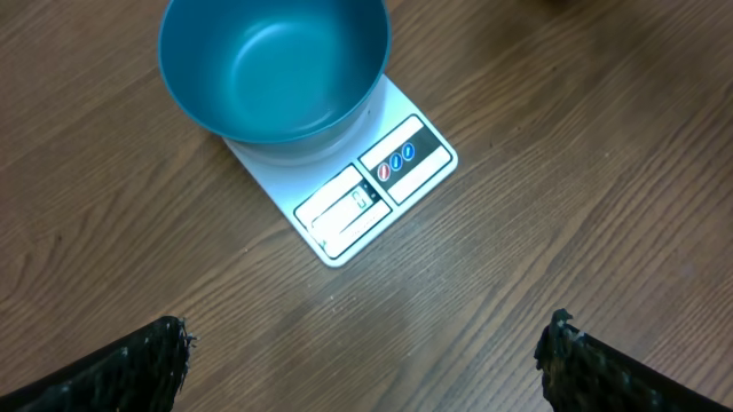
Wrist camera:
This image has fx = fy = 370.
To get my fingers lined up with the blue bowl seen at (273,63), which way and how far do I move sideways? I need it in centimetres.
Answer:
8.6 centimeters to the left
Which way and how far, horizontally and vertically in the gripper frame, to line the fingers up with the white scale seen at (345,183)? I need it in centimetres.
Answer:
2.0 centimeters to the left, 5.3 centimeters down
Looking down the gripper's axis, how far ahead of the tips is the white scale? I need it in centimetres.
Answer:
23.1 centimeters
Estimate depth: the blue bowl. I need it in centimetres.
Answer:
33.2 centimeters
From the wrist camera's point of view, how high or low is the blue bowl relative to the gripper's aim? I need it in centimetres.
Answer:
4.2 centimeters up
